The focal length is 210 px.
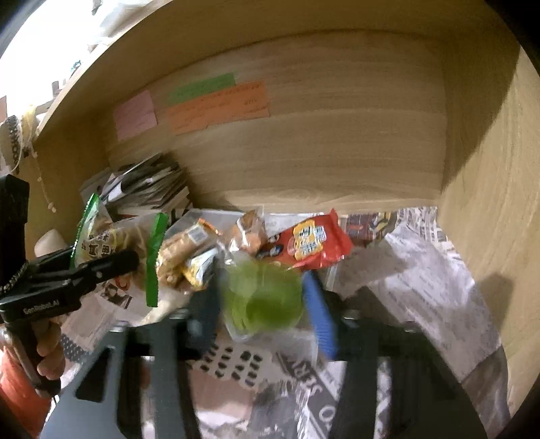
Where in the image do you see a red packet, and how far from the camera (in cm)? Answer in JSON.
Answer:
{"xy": [314, 243], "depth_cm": 20.5}

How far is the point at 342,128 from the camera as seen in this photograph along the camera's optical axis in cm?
29.3

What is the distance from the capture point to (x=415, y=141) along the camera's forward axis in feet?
0.854

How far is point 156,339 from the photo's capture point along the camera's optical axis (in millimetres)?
59

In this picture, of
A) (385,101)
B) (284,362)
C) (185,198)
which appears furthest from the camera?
(185,198)

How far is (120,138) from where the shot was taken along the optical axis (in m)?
0.399

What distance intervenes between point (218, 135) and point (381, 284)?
36.1cm

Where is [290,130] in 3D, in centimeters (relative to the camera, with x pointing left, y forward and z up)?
(-4.3, 31.9, 15.3)

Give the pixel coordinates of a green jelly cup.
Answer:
(263, 301)

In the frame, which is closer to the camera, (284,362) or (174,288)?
(284,362)

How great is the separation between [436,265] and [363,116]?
25.7cm

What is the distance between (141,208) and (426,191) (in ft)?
1.815

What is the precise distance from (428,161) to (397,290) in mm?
232

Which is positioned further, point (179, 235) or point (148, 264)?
point (179, 235)

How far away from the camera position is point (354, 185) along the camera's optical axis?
0.342 metres

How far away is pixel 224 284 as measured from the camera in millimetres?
105

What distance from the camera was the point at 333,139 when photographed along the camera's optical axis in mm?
308

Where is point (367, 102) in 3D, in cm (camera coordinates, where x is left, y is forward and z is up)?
(-16.0, 25.6, 18.7)

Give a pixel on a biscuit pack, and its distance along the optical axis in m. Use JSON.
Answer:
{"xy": [186, 243], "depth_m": 0.264}

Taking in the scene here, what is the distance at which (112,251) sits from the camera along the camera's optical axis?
13.2 cm
